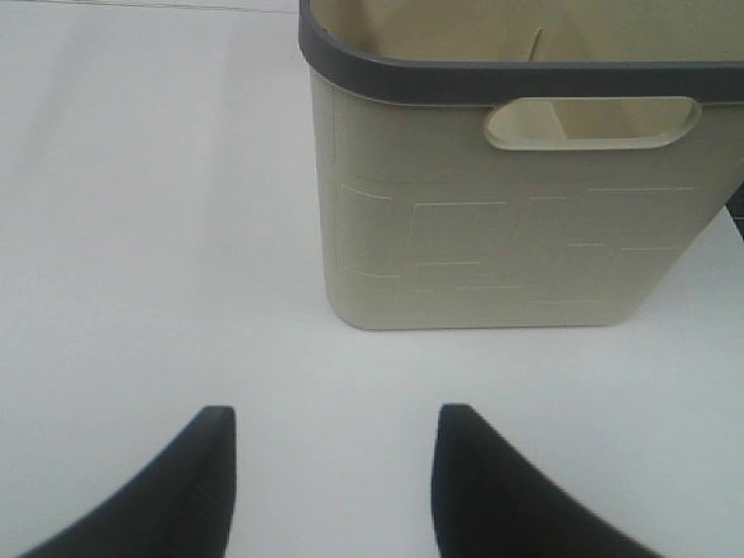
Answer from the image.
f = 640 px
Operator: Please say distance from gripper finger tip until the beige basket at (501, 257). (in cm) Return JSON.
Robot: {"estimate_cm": 22.9}
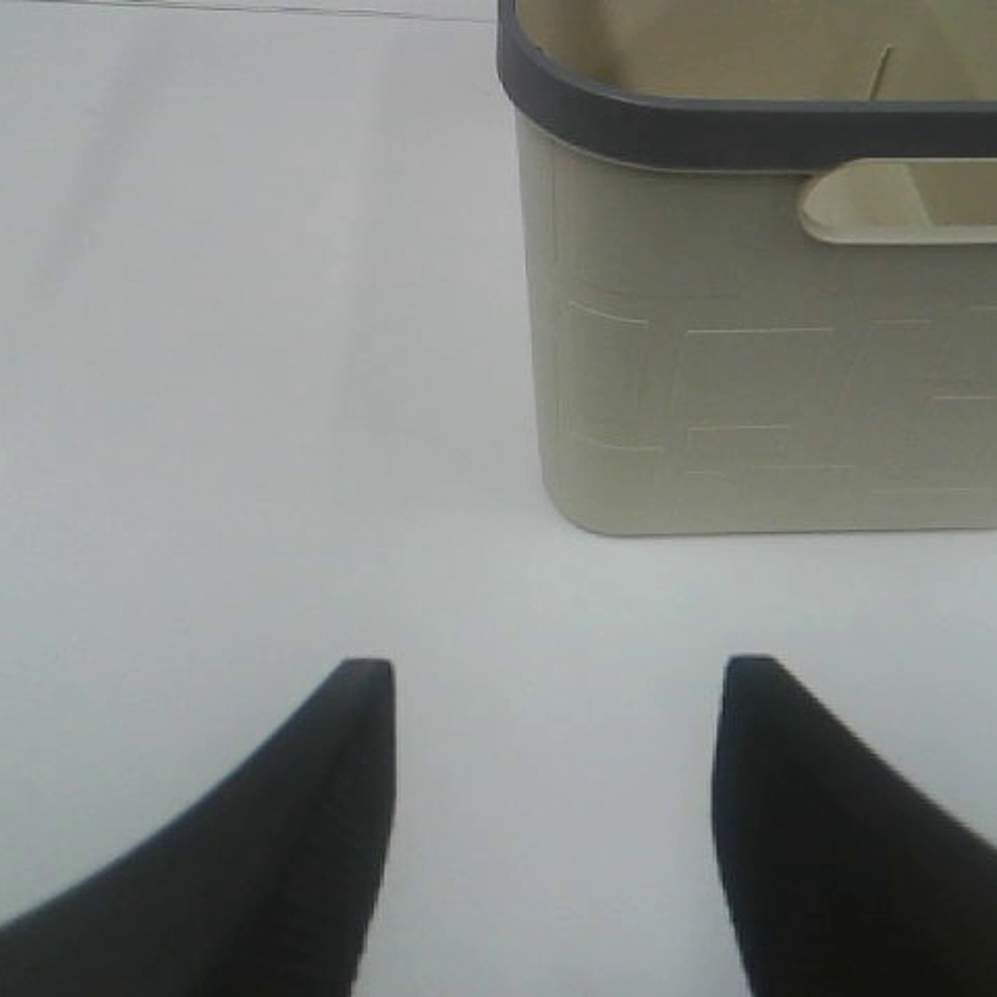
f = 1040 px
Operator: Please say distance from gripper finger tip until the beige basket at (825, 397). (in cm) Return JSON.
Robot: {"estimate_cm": 22.0}
